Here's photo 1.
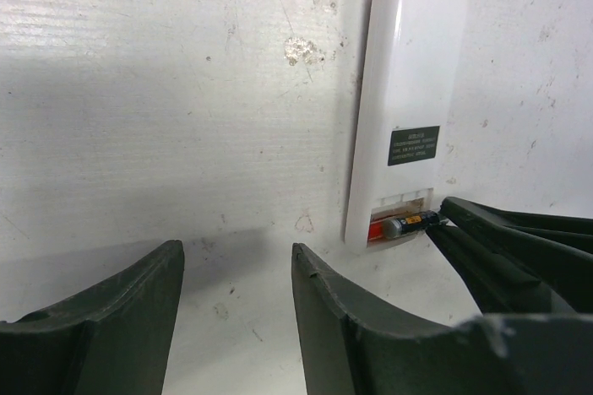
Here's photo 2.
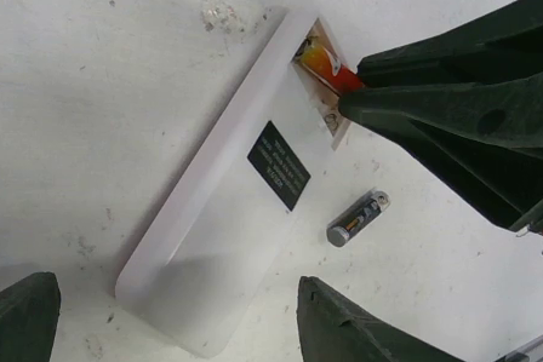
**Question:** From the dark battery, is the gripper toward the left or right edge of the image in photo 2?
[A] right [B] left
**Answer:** B

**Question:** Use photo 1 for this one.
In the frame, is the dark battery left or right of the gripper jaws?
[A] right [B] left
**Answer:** A

